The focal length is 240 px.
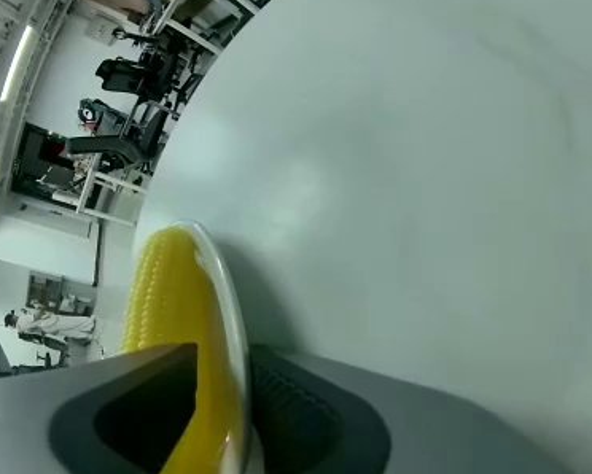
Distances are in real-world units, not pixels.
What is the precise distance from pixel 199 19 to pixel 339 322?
3.69m

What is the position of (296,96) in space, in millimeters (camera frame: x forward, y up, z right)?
(142, 89, 4)

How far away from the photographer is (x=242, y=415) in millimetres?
94

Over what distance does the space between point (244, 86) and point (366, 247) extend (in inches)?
6.87

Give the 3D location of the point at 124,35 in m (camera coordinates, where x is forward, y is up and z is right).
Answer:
(1.699, 2.270, -1.699)

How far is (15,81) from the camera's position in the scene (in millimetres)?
1678

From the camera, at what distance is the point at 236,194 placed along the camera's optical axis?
0.517 ft

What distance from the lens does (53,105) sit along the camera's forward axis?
8.527ft

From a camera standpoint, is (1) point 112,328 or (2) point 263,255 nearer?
(2) point 263,255

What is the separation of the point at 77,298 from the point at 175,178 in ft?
14.97

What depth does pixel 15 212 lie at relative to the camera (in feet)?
7.91

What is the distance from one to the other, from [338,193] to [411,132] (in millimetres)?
40

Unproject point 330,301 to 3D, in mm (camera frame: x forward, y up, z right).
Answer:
(102, -26, 15)

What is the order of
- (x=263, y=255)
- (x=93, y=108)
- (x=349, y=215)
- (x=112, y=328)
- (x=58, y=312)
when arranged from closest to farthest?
(x=349, y=215), (x=263, y=255), (x=93, y=108), (x=112, y=328), (x=58, y=312)

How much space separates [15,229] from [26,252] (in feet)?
1.75

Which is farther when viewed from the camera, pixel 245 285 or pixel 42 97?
pixel 42 97

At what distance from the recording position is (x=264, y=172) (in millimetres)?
145

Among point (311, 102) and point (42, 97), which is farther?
point (42, 97)

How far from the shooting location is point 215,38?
2210 millimetres

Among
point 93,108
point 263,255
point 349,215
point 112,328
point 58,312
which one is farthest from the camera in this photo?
point 58,312

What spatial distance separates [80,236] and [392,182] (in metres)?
5.20

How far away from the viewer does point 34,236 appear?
8.447 feet

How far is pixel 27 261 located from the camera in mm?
2313
